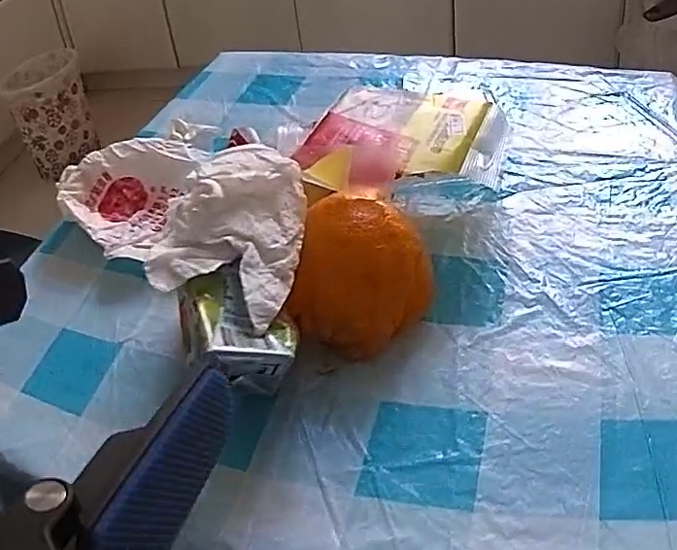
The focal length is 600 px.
1. How far off is the blue-and-white checked cloth @ (534, 427) from whoever took this picture? Answer in a sentence.
The camera sees the blue-and-white checked cloth @ (534, 427) at a depth of 29.5 centimeters.
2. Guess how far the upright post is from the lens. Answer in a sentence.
I can't answer that: there isn't an upright post in the photo.
3. distance from camera to the patterned waste bin? Answer in a sentence.
In camera coordinates, the patterned waste bin has a depth of 124.5 centimeters.
4. nearer the camera? the point at (245, 439) or the point at (53, 170)
Answer in a sentence.
Comparing the point at (245, 439) and the point at (53, 170), the smaller distance from the camera belongs to the point at (245, 439).
5. Can you see the crushed drink carton? Return a boolean.
true
